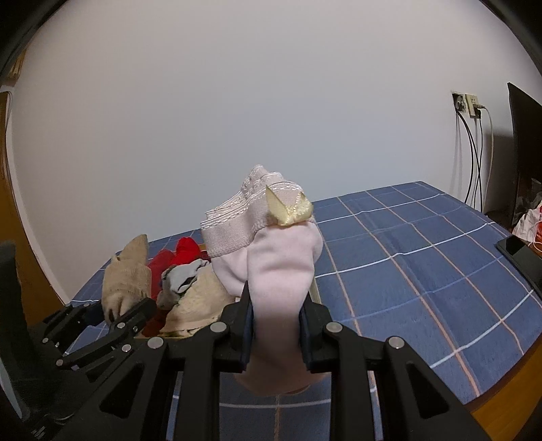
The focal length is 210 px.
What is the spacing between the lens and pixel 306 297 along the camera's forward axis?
9.7 centimetres

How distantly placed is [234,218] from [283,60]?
0.452 m

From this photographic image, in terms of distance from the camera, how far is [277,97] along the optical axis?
41.2cm

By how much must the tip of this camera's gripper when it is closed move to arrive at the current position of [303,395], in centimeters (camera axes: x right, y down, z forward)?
(2.8, 11.3, 1.9)

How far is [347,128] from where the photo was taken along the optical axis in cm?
45.2

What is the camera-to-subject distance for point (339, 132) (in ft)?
1.501

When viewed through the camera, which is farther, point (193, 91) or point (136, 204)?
point (136, 204)

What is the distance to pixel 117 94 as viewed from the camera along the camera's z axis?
1.223ft

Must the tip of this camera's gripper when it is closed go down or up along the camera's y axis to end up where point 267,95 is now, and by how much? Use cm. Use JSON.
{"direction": "up", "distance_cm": 34.9}

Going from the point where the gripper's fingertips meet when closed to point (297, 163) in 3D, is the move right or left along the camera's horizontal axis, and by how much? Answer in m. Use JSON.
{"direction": "right", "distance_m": 0.062}

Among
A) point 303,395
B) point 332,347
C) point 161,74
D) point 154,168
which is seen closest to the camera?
point 332,347

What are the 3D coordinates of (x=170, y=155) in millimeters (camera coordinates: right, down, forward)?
(-265, -202, 479)

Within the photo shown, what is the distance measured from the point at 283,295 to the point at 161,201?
573 mm

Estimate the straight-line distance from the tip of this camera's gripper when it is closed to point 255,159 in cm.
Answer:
42.3

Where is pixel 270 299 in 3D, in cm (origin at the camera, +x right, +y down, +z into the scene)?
(0.0, 3.0, 9.0)

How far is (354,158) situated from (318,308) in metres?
0.501

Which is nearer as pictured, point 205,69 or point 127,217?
point 205,69

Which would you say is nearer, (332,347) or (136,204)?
(332,347)

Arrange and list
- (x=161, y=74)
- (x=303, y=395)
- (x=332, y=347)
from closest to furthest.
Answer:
(x=332, y=347), (x=303, y=395), (x=161, y=74)

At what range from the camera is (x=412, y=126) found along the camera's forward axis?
434 mm

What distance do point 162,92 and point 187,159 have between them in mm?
201

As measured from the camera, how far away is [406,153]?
0.477m

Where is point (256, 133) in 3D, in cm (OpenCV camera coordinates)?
(-3.7, -23.3, 45.7)

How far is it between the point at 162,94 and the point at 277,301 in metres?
0.558

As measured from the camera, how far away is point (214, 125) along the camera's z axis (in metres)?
0.440

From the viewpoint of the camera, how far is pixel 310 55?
353mm

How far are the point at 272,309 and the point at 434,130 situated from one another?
0.686 metres
